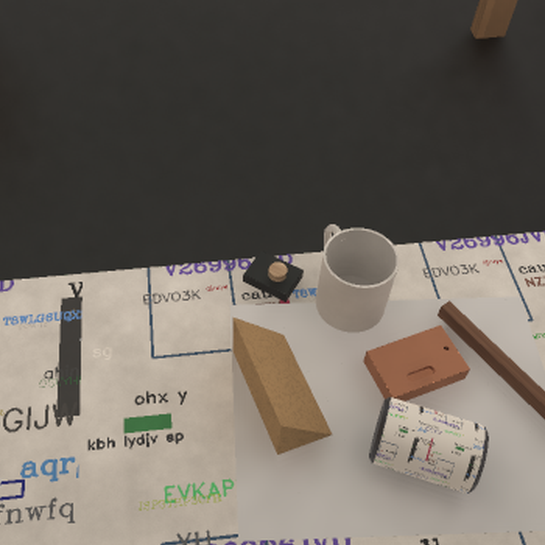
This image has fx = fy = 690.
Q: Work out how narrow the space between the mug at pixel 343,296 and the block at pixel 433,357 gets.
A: 38 mm
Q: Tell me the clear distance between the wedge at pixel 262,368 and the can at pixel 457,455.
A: 44 mm
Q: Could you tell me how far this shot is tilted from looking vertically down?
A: 36 deg
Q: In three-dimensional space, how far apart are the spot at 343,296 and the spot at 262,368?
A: 135 mm
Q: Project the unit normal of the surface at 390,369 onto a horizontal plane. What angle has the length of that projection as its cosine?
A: 89 deg
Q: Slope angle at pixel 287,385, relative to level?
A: 49 deg
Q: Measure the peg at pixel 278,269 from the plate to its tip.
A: 11 mm
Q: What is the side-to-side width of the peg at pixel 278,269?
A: 24 mm
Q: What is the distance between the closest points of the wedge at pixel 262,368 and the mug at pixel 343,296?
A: 56 mm
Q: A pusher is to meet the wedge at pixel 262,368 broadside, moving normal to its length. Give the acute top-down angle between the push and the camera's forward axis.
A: 67 deg
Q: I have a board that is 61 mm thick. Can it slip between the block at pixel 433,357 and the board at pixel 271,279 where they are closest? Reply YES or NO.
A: YES
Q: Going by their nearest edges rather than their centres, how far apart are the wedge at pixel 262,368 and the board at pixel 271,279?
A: 50 mm
